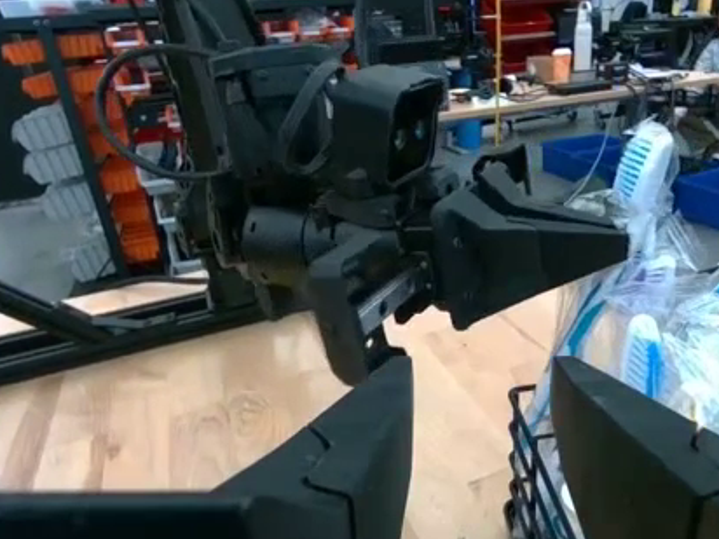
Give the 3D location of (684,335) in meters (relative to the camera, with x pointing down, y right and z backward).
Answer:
(0.019, 0.095, -0.154)

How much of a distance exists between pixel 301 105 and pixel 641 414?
0.238 metres

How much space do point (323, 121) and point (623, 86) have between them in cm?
261.5

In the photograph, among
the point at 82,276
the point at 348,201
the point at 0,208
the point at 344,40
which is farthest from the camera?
the point at 0,208

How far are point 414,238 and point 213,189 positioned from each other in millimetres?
147

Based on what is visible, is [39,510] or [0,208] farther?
[0,208]

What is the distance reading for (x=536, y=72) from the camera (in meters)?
2.775

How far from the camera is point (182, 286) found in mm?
699

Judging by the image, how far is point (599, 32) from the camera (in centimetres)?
306.1

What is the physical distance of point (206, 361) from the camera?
0.560 metres

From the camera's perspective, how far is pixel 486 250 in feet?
0.776

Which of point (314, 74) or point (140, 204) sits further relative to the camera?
point (140, 204)

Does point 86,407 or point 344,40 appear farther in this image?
point 344,40

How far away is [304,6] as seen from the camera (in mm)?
1994

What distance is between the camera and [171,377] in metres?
0.542

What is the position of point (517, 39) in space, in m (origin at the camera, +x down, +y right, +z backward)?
(-1.700, 1.169, -4.062)

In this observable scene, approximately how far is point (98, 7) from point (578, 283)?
2.470 m

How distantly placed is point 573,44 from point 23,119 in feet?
8.403

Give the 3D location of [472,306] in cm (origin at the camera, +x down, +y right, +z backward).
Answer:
(1.6, 5.0, -24.6)

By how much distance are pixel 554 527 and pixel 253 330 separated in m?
0.418

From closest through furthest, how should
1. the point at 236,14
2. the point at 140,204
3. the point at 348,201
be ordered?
the point at 348,201 → the point at 236,14 → the point at 140,204

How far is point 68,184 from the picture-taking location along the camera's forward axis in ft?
8.334

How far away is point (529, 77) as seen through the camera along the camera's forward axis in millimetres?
2771
